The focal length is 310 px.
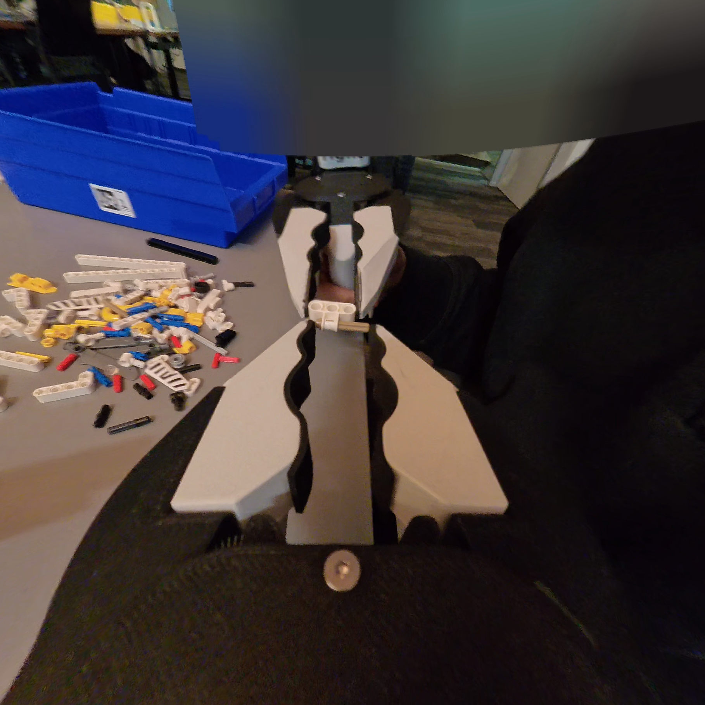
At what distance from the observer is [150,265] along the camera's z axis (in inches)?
12.99

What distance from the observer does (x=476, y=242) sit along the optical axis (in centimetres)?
245.3

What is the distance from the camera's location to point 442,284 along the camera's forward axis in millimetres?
316

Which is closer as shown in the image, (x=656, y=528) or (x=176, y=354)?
(x=656, y=528)

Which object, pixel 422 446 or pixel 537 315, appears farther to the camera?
pixel 537 315

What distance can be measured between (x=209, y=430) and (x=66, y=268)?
1.175 feet

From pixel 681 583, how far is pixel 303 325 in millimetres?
206

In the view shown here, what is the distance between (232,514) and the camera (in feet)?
0.202

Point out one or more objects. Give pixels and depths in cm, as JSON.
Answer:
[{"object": "small white three-hole connector", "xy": [332, 313], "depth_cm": 15.2}, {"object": "thin black rod", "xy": [182, 251], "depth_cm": 35.7}, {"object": "tan axle pin", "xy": [354, 327], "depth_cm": 15.1}, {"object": "worktop", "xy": [23, 488], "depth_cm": 17.3}, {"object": "blue bin", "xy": [107, 167], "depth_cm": 33.0}, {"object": "dark sleeve", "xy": [579, 306], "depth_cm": 20.9}]

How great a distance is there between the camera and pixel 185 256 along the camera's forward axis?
362 mm

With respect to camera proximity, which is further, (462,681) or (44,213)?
(44,213)

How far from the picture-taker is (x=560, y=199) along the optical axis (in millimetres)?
233

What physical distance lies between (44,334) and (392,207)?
28.5 cm

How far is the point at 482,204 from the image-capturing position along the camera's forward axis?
316.7cm

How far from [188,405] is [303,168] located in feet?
6.604

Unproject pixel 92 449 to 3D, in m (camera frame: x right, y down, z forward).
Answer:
(-0.164, 0.061, 0.194)

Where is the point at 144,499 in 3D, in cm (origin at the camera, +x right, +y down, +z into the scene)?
(-4.3, 3.0, 6.3)

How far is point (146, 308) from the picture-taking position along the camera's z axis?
276 millimetres
